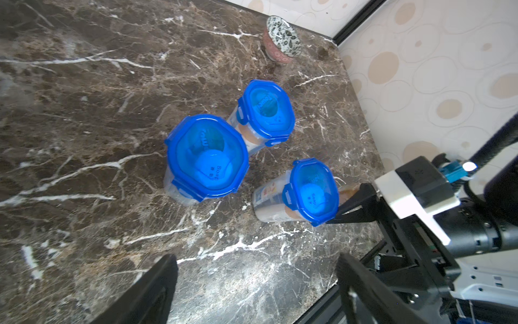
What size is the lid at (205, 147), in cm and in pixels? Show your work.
Physical span ≈ 8.4 cm
Edges: (198, 114), (216, 197)
Span in pixels = sqrt((216 - 198)^2 + (197 - 114)^2) = 85 px
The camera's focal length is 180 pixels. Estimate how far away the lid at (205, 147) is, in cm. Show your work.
Distance = focal length * physical span / span in pixels = 180 * 8.4 / 85 = 17.8 cm
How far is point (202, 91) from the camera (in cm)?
37.3
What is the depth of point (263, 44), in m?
0.514
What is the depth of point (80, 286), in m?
0.217
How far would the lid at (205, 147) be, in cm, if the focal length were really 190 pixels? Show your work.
Distance = focal length * physical span / span in pixels = 190 * 8.4 / 85 = 18.8 cm
